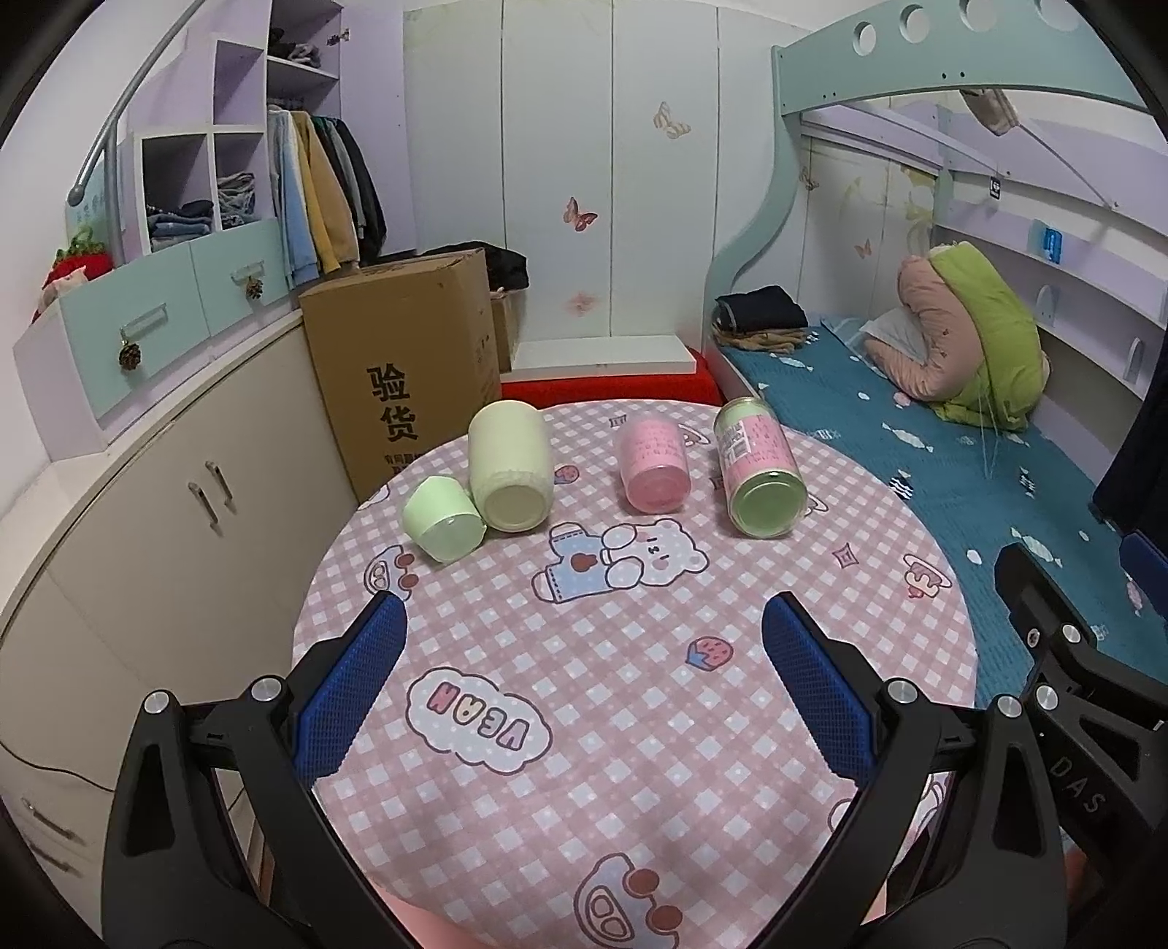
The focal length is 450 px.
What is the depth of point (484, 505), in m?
0.348
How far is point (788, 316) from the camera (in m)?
1.428
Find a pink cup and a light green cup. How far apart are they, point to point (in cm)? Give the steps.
Pink cup: at (650, 446), depth ≈ 37.9 cm
Light green cup: at (439, 518), depth ≈ 32.4 cm
Difference across the image ≈ 17.4 cm
Depth difference = 37.9 − 32.4 = 5.5 cm
Distance = √(difference across the image² + depth difference²) = √(17.4² + 5.5²) = 18.2 cm
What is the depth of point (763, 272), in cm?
158.1
